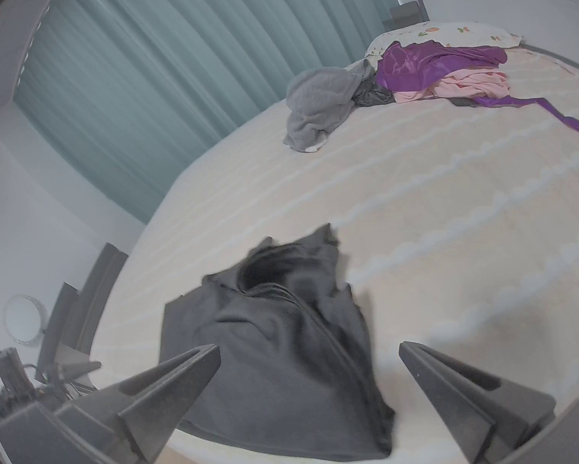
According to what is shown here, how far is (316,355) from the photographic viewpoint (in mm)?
136

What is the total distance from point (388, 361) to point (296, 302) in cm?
9.0

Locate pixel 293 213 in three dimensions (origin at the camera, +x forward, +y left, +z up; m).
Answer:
(0.286, -0.005, 0.026)

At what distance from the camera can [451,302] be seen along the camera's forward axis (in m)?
0.113

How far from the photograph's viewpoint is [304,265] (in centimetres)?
19.6

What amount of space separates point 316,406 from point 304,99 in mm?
479

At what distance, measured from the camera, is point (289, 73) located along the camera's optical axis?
1225 mm

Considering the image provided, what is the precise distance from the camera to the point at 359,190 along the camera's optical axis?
24.1 centimetres

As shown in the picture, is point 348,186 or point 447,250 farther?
point 348,186

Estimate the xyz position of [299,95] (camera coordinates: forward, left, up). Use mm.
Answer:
(381, -18, 294)

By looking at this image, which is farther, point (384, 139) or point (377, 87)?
point (377, 87)

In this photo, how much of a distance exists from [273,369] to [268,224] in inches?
8.13

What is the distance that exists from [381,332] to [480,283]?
0.288 feet

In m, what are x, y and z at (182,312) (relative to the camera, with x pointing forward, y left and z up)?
(0.256, 0.158, -0.113)

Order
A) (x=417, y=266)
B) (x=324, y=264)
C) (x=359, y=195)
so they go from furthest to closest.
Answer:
(x=359, y=195)
(x=324, y=264)
(x=417, y=266)

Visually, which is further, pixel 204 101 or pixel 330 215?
pixel 204 101

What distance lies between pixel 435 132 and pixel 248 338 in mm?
358

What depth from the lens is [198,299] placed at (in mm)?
254

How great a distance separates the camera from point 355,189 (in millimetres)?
246

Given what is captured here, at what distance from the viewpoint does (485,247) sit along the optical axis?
0.117 meters

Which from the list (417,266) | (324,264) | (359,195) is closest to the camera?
(417,266)

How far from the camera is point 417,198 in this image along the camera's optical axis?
0.609 feet

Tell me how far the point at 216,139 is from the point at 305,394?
1.836m
